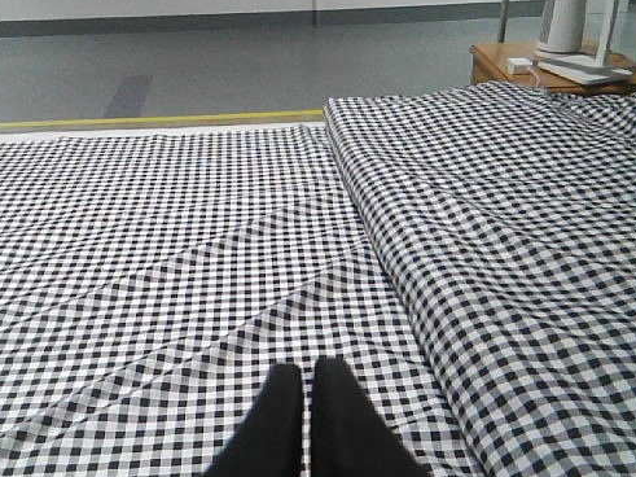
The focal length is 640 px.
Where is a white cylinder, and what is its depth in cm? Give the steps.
Position in the image: (565, 7)
Opposite edges: (543, 17), (584, 23)
Span in the image = √((584 − 543)² + (23 − 17)²) = 41 px
Real span ≈ 11.9 cm
Depth = focal length × real span ÷ span in the image = 640 × 11.9 ÷ 41 = 185.8 cm
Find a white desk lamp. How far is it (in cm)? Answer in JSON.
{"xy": [588, 70], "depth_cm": 177.1}
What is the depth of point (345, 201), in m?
1.161
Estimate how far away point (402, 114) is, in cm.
133.7
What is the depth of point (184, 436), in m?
0.693
